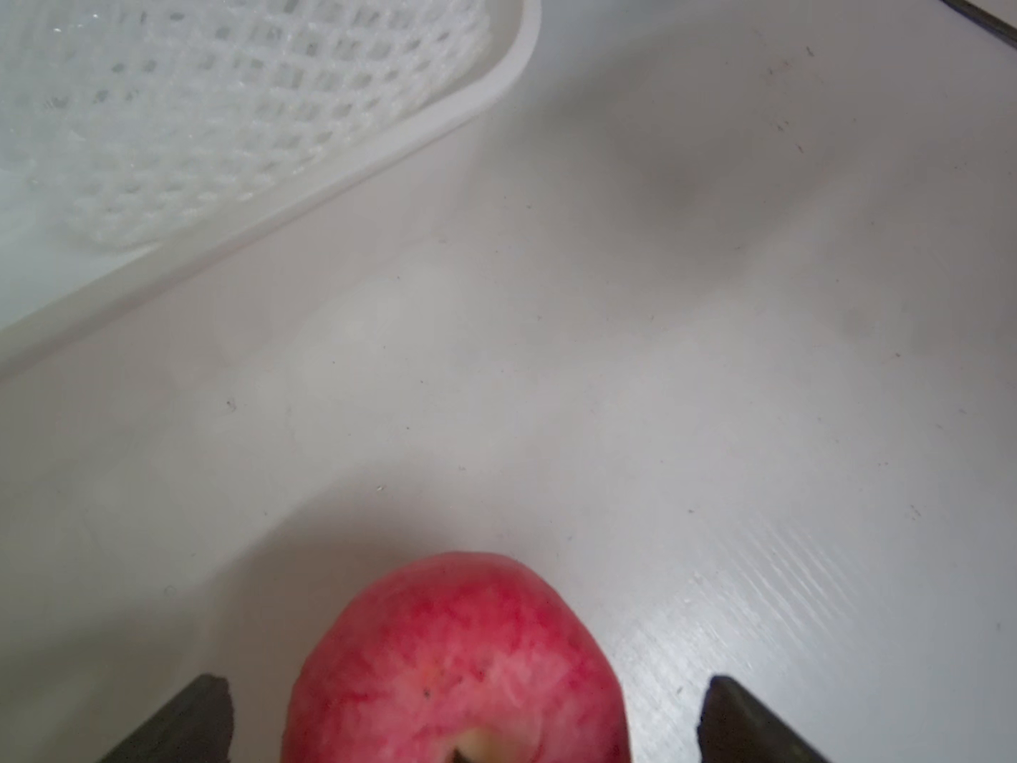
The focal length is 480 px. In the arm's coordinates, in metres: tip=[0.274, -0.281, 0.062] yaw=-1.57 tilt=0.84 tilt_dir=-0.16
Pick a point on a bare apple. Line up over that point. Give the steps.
Bare apple: pixel (452, 743)
Where the gripper would land: (467, 698)
Offset right in the picture: about -0.006 m
Offset up in the picture: about -0.004 m
Picture right, in the arm's axes = (cos(yaw), sin(yaw)) = (cos(-1.57), sin(-1.57)) = (0.001, -1.000)
Picture up, in the arm's axes = (-sin(yaw), cos(yaw)) = (1.000, 0.001)
Move = offset right * picture right + offset up * picture up = -0.006 * (0.001, -1.000) + (-0.004) * (1.000, 0.001) = (-0.004, 0.006) m
Target = tip + move = (0.274, -0.281) + (-0.004, 0.006) = (0.270, -0.275) m
Distance to move = sqrt((-0.004)^2 + 0.006^2) = 0.007 m
Lined up already (within 0.02 m)? 0.007 < 0.02, so yes
